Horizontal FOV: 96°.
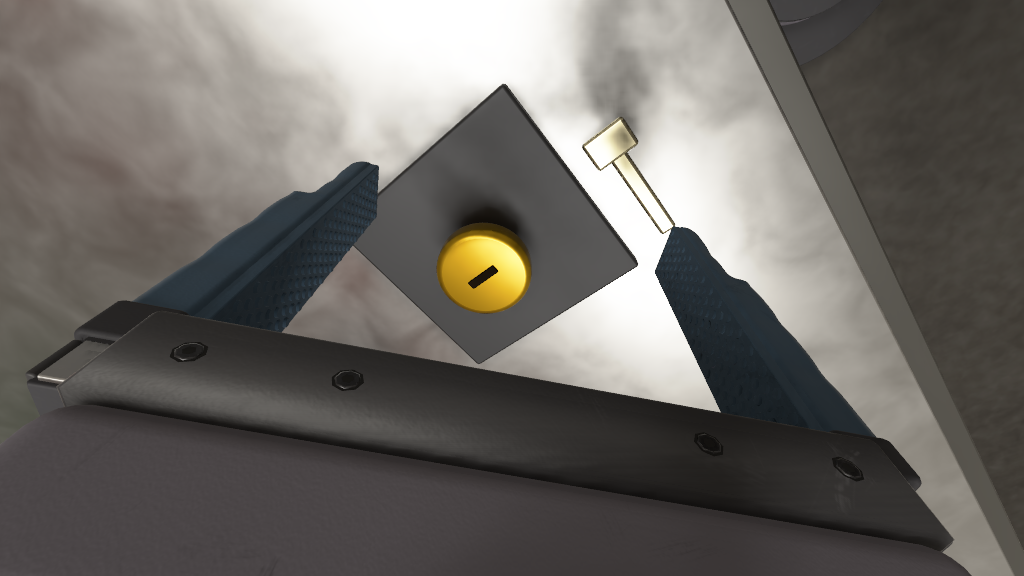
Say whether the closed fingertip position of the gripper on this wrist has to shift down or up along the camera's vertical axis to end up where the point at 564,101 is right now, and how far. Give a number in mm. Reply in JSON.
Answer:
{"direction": "up", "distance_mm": 68}

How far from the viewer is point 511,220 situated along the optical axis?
26.9 centimetres

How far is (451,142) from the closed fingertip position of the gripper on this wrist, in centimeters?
7.4

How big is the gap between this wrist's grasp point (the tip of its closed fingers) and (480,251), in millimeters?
43

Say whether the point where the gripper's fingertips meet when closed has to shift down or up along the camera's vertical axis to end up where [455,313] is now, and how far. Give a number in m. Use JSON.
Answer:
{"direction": "down", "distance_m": 0.046}

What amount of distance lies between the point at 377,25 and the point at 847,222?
32.0 centimetres

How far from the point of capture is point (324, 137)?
25.9 cm

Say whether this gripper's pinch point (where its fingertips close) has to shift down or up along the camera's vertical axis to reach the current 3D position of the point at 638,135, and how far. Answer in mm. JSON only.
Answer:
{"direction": "up", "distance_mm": 53}

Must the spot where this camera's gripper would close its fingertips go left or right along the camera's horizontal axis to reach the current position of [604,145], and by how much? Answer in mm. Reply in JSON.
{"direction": "right", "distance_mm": 45}

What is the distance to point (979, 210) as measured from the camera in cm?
112.2

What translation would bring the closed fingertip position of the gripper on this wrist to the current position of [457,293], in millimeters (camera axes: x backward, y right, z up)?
(-50, -35, -33)

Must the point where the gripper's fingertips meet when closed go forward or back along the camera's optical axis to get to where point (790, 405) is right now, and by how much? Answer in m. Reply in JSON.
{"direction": "back", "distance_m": 0.097}

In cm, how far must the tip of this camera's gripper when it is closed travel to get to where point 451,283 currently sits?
6.6

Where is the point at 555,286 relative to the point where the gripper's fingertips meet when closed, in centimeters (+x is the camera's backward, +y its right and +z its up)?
(-8.4, 2.2, -2.9)

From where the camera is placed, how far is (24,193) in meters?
0.285

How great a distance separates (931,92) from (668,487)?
135.6 cm

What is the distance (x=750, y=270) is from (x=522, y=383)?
0.846 feet

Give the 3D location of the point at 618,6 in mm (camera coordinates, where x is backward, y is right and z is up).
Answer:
(-221, 51, 134)

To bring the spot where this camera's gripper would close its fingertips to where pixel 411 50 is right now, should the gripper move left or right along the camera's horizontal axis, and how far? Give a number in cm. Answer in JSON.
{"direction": "left", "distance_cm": 5.6}

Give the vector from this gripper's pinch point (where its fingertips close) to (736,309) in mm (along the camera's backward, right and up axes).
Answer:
(61, 65, -36)
